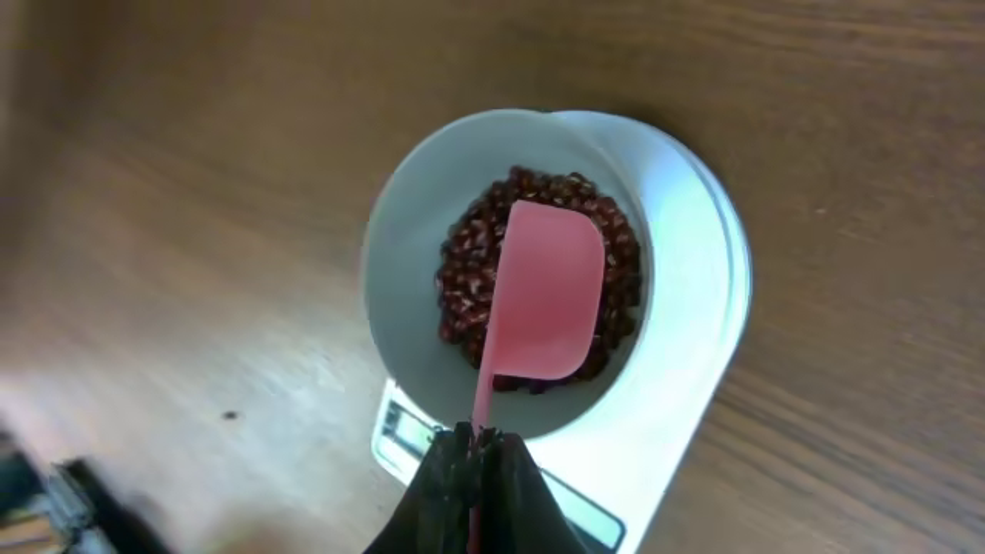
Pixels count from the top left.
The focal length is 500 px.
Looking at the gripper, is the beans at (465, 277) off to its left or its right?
left
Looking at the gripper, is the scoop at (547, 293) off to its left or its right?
right
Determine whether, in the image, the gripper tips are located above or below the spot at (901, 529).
Above.
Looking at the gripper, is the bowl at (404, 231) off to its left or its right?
left
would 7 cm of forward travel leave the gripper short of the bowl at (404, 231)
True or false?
True.
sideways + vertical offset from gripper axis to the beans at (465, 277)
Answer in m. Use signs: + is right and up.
-0.011, -0.022
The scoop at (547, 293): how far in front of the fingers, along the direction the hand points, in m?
0.030
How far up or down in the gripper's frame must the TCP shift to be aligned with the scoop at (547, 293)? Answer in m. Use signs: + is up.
0.021
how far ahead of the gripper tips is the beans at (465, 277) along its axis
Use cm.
13.1
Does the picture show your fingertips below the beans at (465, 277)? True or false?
True.
